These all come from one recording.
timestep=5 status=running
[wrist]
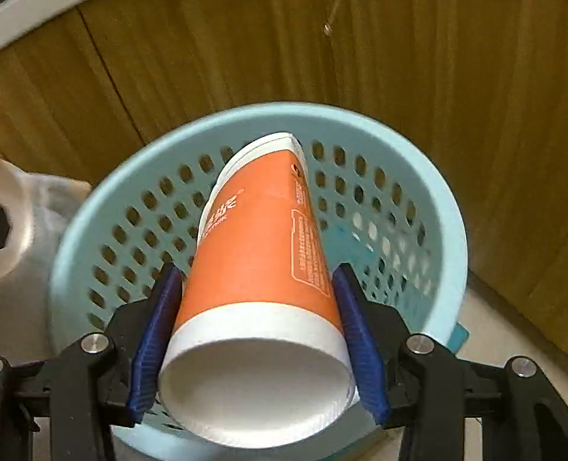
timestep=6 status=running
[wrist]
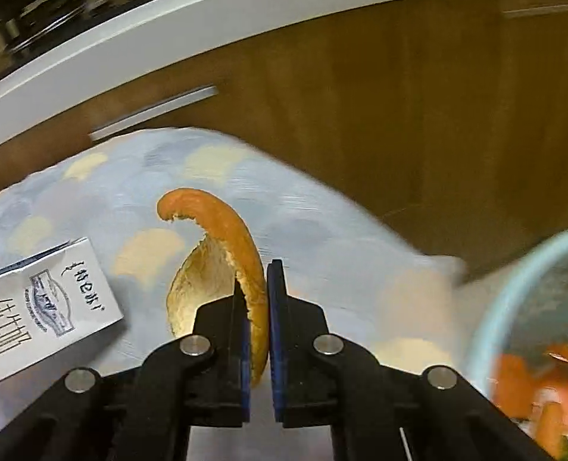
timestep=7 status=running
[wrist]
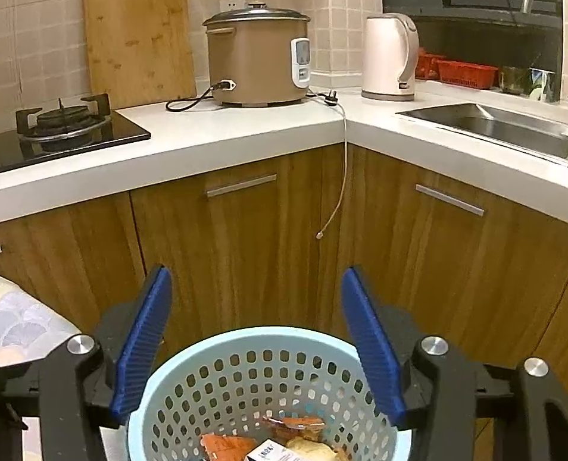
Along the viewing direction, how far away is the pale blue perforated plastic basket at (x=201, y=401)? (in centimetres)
41.8
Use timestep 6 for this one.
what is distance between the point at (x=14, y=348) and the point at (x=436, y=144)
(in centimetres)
51.6
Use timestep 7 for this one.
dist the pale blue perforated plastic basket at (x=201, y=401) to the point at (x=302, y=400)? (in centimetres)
13.4
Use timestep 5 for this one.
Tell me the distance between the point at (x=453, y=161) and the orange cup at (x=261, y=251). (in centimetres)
63.4
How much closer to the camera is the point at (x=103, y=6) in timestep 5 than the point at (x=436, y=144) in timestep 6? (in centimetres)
10.0
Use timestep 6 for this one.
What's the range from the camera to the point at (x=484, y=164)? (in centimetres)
52.7
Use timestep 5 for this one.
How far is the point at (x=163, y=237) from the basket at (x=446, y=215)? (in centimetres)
24.1
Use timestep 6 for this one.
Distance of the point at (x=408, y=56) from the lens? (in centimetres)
36.2
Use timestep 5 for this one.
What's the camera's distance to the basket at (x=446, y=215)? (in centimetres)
19.7
